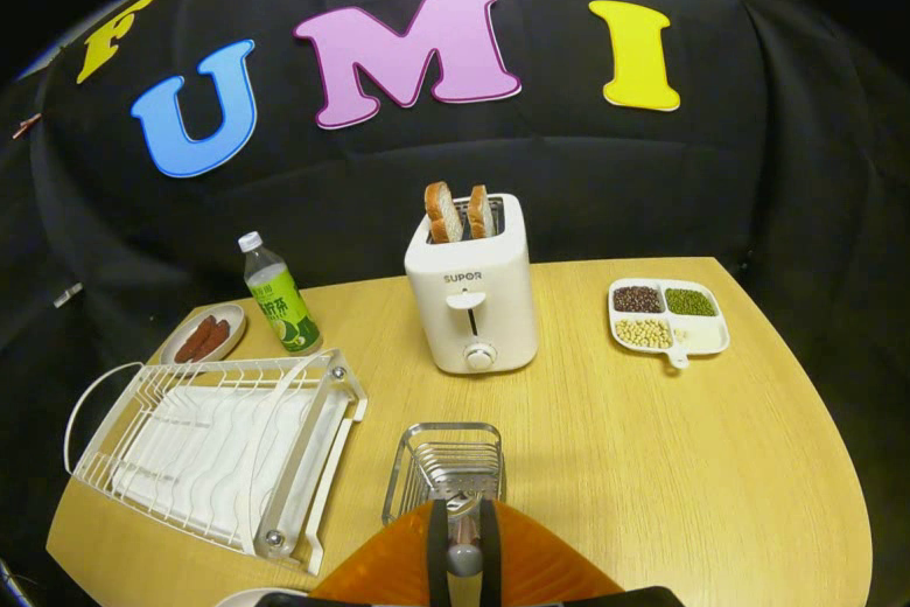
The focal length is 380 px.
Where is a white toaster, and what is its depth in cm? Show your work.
Position in the image: (470, 274)
Edge pixels: (414, 292), (530, 278)
Span in pixels = sqrt((530 - 414)^2 + (292 - 278)^2) = 117 px
True span ≈ 11.2 cm
Distance = focal length * true span / span in pixels = 380 * 11.2 / 117 = 36.4 cm
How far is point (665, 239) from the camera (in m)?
0.679
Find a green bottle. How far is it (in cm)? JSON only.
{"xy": [267, 277], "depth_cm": 43.6}
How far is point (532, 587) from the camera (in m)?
0.078
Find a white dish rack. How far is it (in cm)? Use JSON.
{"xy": [221, 434], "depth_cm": 41.0}
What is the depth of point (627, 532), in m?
0.253
